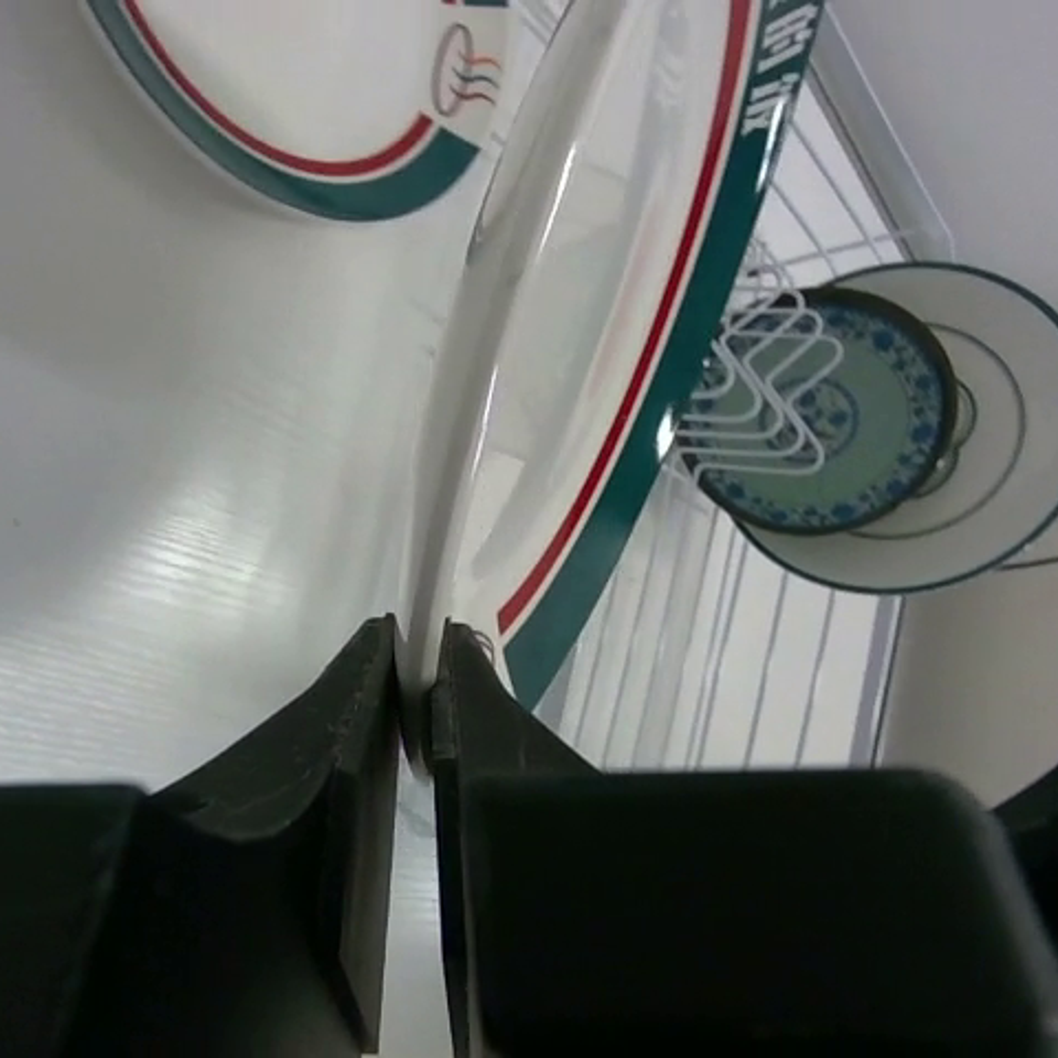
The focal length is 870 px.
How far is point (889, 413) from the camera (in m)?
0.475
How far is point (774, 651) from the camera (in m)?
0.669
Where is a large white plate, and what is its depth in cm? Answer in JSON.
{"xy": [1023, 369], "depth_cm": 46.2}
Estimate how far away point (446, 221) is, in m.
0.381
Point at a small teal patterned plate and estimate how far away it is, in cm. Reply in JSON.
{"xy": [880, 417], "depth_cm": 47.6}
